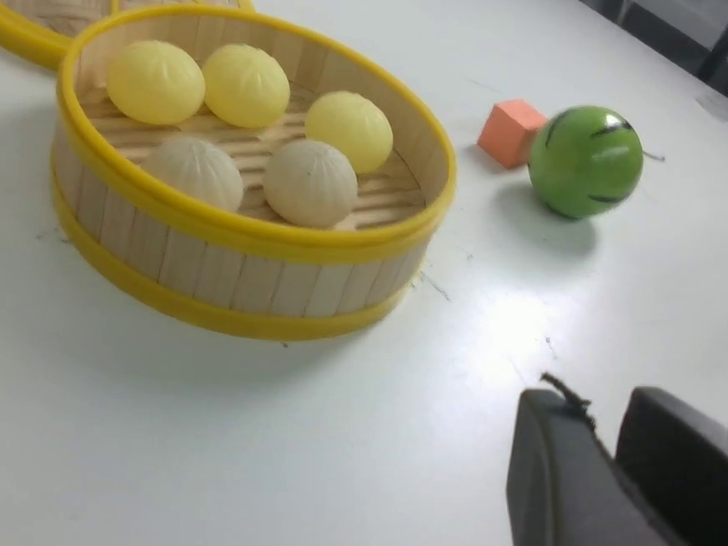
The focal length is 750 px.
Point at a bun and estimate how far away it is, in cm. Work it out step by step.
Pixel: (246, 87)
Opposite edges: (242, 43), (250, 128)
Span in pixels = √((250 − 242)² + (128 − 43)²) = 85 px
Physical span ≈ 5.3 cm
Distance from the camera = focal length × physical span / span in pixels = 750 × 5.3 / 85 = 46.8 cm
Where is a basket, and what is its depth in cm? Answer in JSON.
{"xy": [233, 279], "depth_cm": 35.4}
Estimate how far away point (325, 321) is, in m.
0.384
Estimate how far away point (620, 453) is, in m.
0.112
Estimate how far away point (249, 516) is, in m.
0.306
